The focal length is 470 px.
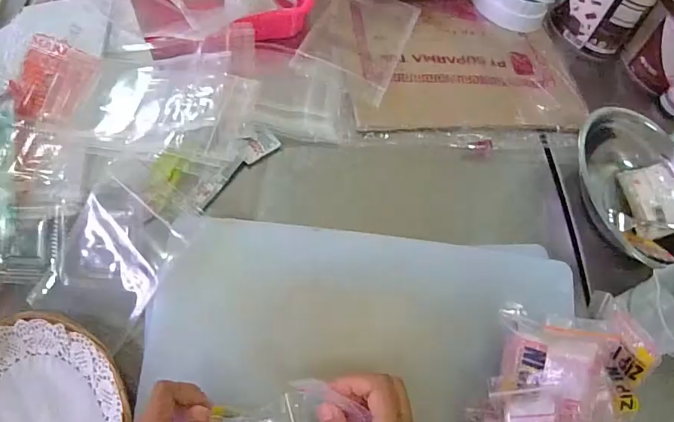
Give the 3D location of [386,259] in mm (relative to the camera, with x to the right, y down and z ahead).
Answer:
(37, 36, 350)

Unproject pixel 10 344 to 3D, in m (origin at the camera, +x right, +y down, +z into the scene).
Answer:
(-0.299, 0.110, 0.336)

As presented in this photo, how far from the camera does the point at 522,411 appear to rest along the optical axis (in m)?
0.279

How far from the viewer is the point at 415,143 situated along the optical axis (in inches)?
17.54

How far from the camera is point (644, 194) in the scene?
426mm

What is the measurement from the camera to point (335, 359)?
1.068 feet

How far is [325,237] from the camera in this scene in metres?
0.357

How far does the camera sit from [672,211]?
0.408 metres

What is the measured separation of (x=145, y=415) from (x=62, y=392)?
0.440ft

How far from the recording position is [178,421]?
0.850 feet

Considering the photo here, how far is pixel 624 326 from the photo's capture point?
1.084 feet

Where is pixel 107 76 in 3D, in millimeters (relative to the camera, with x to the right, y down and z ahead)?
(-226, -144, 416)

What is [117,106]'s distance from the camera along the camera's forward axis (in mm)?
403
